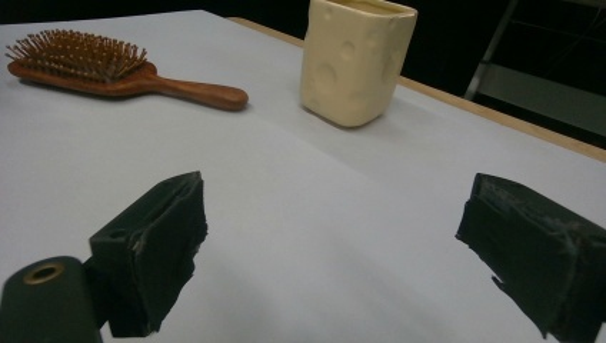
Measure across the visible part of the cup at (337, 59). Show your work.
Actual size ≈ 9.8 cm
Opposite edges: (303, 54), (401, 69)
Apparent size = √((401 − 303)² + (69 − 54)²) = 99 px
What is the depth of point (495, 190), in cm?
7.7
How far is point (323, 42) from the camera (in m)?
0.284
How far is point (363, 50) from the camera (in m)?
0.265
